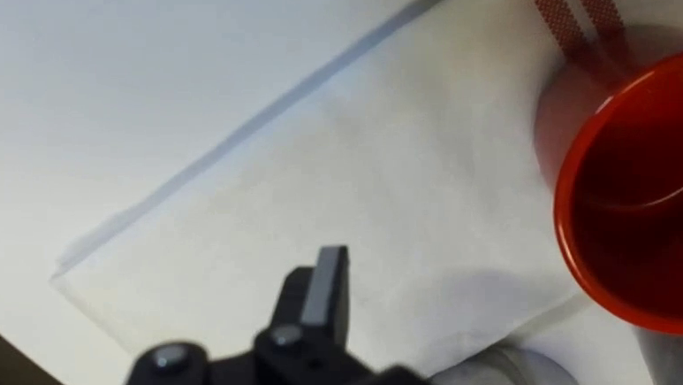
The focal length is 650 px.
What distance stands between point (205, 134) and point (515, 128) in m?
0.132

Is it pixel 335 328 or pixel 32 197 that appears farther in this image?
pixel 32 197

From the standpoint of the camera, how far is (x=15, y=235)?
0.318m

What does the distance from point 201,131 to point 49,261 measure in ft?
0.345

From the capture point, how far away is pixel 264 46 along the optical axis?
0.267 meters

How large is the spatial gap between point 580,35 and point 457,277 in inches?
4.68

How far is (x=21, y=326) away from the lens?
341 mm

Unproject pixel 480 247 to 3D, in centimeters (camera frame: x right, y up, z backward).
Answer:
(6.2, -2.5, -28.7)

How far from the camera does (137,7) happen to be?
26.8 centimetres

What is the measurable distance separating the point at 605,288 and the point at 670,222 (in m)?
0.072

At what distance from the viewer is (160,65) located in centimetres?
27.6

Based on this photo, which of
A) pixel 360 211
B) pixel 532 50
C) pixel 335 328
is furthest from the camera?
pixel 360 211

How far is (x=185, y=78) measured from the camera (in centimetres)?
27.7

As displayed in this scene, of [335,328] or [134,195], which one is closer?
[335,328]

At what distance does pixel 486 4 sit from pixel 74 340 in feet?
0.849

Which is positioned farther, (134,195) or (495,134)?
(134,195)

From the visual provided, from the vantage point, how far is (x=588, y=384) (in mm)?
316

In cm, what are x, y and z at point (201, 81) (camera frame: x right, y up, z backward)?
(-5.7, 4.6, -27.6)

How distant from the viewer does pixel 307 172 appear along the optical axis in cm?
28.1

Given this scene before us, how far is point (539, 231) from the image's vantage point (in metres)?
0.280

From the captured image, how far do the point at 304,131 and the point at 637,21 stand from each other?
13.8cm

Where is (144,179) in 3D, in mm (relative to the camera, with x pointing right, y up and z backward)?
(-87, 6, -298)

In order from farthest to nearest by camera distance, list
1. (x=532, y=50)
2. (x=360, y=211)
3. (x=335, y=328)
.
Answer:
(x=360, y=211) → (x=532, y=50) → (x=335, y=328)
